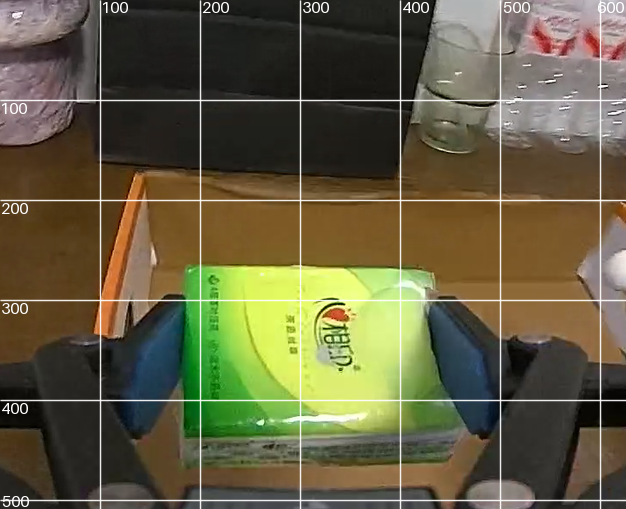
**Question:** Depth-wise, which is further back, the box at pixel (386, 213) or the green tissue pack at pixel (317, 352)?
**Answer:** box

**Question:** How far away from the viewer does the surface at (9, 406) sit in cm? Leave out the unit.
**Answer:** 9.3

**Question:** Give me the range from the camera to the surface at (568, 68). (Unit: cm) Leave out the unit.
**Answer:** 58.3

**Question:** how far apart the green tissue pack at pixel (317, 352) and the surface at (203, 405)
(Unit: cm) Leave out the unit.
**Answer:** 2.7

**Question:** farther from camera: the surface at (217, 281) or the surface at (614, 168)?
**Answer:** surface at (614, 168)

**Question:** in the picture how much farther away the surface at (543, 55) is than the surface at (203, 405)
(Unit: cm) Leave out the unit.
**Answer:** 43.5

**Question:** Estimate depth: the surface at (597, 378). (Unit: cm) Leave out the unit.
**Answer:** 10.0

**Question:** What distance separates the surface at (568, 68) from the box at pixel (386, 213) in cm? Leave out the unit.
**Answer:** 30.9

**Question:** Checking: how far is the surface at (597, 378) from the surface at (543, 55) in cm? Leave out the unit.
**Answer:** 53.9

